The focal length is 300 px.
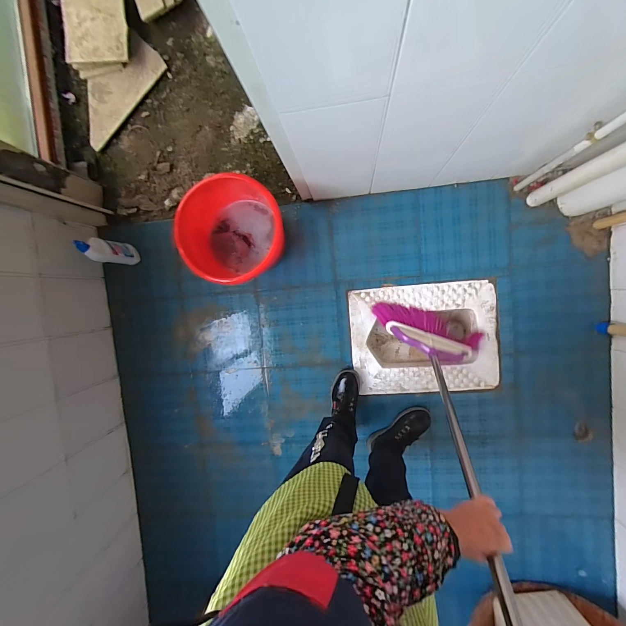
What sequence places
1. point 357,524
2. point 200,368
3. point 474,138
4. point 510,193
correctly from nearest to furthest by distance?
point 357,524 < point 474,138 < point 510,193 < point 200,368

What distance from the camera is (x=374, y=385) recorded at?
1.09m

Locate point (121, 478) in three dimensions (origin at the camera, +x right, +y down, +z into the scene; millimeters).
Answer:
(-752, 649, 1194)

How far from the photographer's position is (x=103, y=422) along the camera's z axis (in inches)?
44.81

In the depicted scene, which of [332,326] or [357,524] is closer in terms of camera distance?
[357,524]

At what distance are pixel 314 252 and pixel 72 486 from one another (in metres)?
1.15

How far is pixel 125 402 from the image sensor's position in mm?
1222

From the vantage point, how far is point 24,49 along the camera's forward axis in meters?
1.20

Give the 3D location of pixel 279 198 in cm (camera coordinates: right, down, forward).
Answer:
(-12.5, -42.7, 113.6)

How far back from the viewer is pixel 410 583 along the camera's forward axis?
1.121 feet

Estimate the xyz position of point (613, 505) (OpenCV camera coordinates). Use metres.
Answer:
(0.994, 0.637, 1.005)

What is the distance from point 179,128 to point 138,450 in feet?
4.23

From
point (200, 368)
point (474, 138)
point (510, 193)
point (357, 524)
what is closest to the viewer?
point (357, 524)

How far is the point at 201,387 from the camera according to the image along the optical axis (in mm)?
1170

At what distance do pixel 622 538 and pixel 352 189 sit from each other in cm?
144.9

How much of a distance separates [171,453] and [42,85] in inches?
61.60

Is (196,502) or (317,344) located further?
(196,502)

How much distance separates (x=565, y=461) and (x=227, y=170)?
1.55 metres

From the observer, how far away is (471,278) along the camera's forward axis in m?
1.02

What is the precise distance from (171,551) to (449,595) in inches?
41.52

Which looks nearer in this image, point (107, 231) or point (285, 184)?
point (285, 184)

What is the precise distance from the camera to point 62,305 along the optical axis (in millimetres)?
1102

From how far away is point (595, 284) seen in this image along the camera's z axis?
3.193 feet
